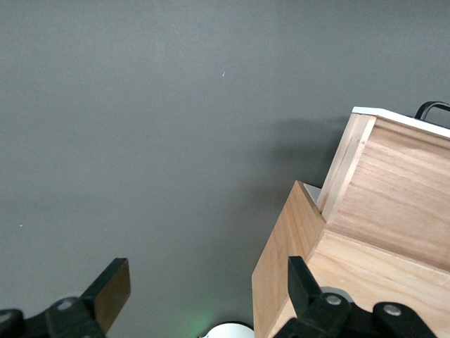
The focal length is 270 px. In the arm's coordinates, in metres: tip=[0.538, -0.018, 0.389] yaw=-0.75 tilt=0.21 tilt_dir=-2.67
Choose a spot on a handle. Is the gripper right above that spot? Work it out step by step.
Handle: pixel (422, 112)
Spot straight below the gripper: (236, 146)
Offset right in the picture ≈ 0.264 m
Offset up in the picture ≈ 0.073 m
Picture right, in the arm's axes = (cos(yaw), sin(yaw)) = (cos(-0.75), sin(-0.75)) = (0.732, -0.682)
Picture up, in the arm's axes = (-sin(yaw), cos(yaw)) = (0.682, 0.732)
Move = offset right × picture right + offset up × picture up = 0.264 × (0.732, -0.682) + 0.073 × (0.682, 0.732) = (0.243, -0.127) m
Goal = tip + move = (0.538, -0.018) + (0.243, -0.127) = (0.781, -0.145) m
Distance to move = √(0.243² + (-0.127)²) = 0.274 m
Lined up (within 0.02 m)? 0.274 ≥ 0.02, so no
